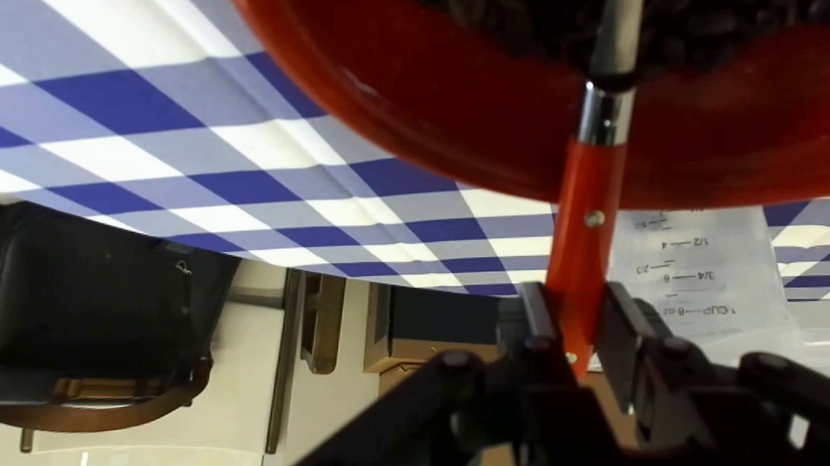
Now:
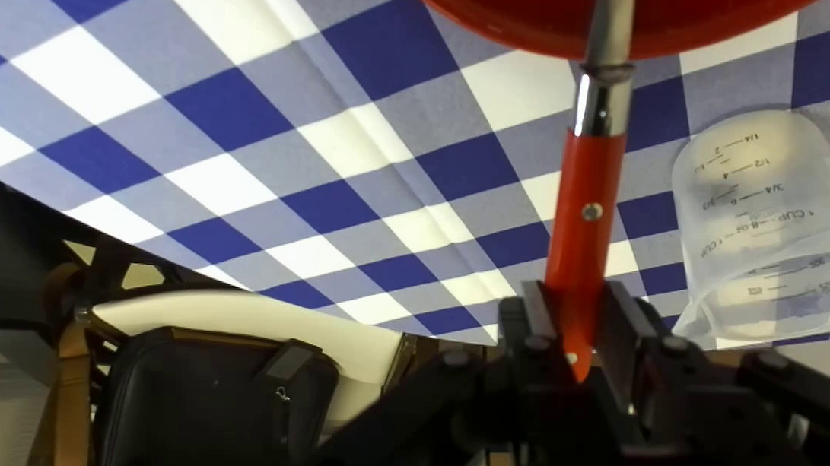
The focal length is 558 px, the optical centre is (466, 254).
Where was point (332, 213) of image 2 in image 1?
[247, 192]
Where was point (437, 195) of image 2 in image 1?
[369, 191]
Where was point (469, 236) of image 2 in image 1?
[397, 220]
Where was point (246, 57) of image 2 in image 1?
[145, 63]
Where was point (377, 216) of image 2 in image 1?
[300, 198]
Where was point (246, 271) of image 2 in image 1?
[145, 222]
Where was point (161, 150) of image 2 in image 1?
[32, 124]
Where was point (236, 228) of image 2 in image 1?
[132, 191]
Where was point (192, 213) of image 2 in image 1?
[76, 176]
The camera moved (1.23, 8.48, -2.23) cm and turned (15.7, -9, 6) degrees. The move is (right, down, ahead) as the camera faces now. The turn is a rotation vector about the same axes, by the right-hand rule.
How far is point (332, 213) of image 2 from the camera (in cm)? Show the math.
Same point in image 1: (247, 192)
Lens distortion: small
Without the rotation = (247, 192) rotated by (-15.7, 9, -6) degrees = (344, 363)
Parallax in y = 363 - 213 = 150 px
Pixels from centre = 363 - 254 = 109 px
Depth = (focal length * move down - pixels from centre * move ahead) / parallax = (558 * 8.48 - 109 * (-2.23)) / 150 = (4731.84 - (-243.07)) / 150 = 4974.91 / 150 = 33.2 cm
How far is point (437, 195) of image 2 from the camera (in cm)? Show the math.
Same point in image 1: (369, 191)
Lens distortion: small
Without the rotation = (369, 191) rotated by (-15.7, 9, -6) degrees = (460, 351)
Parallax in y = 351 - 195 = 156 px
Pixels from centre = 351 - 254 = 97 px
Depth = (focal length * move down - pixels from centre * move ahead) / parallax = (558 * 8.48 - 97 * (-2.23)) / 156 = (4731.84 - (-216.31)) / 156 = 4948.15 / 156 = 31.7 cm
